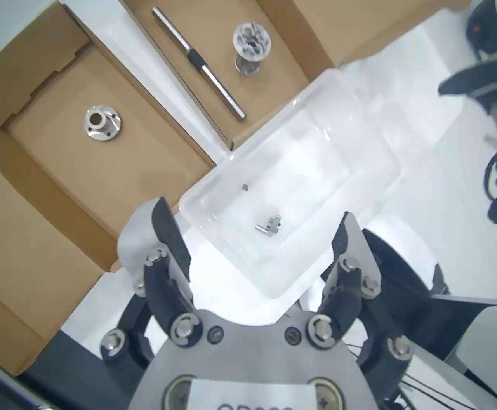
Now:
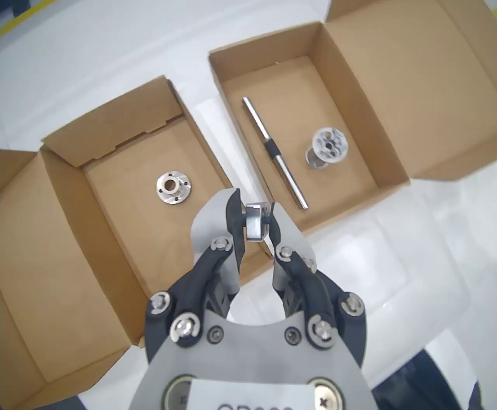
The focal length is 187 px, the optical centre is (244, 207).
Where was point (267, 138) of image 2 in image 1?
[188, 49]
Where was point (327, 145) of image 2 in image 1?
[249, 43]
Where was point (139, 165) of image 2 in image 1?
[60, 108]
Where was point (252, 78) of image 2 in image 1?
out of view
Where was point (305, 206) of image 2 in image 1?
[242, 116]
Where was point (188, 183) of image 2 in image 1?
[116, 115]
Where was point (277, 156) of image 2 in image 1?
[203, 66]
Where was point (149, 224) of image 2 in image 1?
[90, 167]
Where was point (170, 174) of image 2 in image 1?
[93, 108]
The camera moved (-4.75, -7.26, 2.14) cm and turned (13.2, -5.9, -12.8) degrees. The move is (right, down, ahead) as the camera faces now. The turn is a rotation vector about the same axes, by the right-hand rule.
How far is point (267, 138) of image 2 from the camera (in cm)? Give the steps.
Match in image 1: (188, 49)
Lens distortion: too large to triangulate
Estimated depth ~ 32.0 cm
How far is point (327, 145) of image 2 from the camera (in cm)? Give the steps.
Match in image 1: (249, 43)
Lens distortion: too large to triangulate
Estimated depth ~ 28.1 cm
